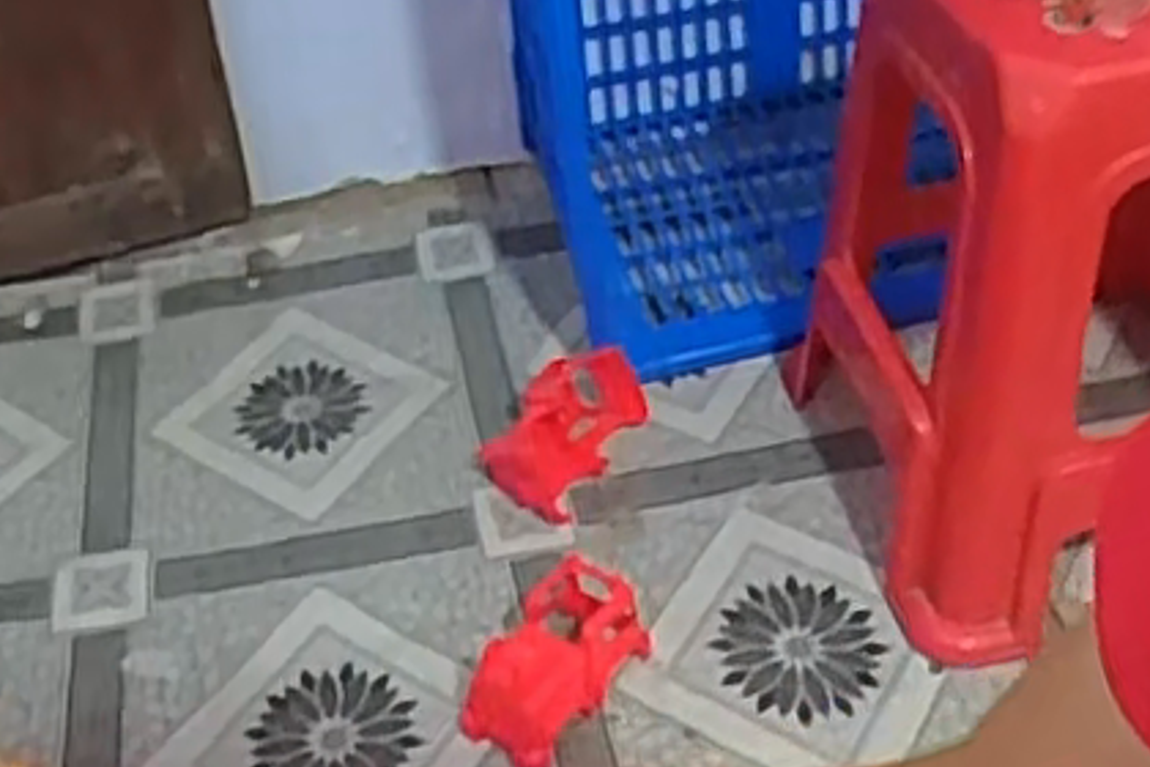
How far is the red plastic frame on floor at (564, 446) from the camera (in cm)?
142.9
